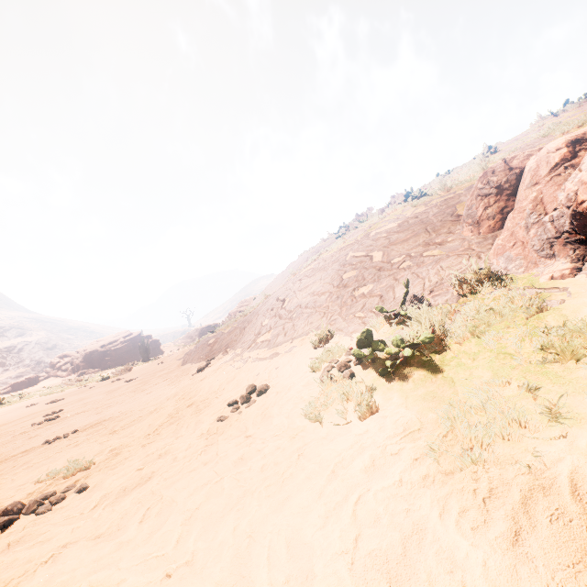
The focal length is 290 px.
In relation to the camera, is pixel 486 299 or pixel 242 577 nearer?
pixel 242 577

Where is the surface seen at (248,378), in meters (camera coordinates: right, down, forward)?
(-0.88, 1.64, 5.66)

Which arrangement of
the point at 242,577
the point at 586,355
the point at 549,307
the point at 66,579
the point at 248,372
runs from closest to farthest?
the point at 242,577, the point at 66,579, the point at 586,355, the point at 549,307, the point at 248,372

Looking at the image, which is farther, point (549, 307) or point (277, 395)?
point (277, 395)

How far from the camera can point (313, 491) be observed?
83.1 inches

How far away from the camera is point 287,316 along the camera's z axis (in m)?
7.89

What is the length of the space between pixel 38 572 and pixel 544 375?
157 inches

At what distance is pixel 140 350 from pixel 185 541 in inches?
1343

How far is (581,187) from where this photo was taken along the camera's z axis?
3.16 metres

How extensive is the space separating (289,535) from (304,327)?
5.00 metres

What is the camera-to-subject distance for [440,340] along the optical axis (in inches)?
136

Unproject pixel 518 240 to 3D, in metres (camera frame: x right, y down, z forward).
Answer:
(3.15, -0.74, 4.11)

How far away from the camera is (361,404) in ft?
9.32

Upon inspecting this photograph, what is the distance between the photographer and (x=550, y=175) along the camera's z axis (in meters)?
4.03

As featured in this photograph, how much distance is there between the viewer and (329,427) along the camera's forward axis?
2.85 metres

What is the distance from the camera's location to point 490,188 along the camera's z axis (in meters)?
5.34

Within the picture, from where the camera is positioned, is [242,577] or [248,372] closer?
[242,577]

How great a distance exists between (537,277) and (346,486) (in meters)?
3.46

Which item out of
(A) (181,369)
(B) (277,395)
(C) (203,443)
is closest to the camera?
(C) (203,443)

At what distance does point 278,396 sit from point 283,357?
174 cm

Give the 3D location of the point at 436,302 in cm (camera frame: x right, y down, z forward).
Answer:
(217, 13, 447)

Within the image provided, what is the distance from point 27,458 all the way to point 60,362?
47198 mm

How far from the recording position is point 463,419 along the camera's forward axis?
2127 mm
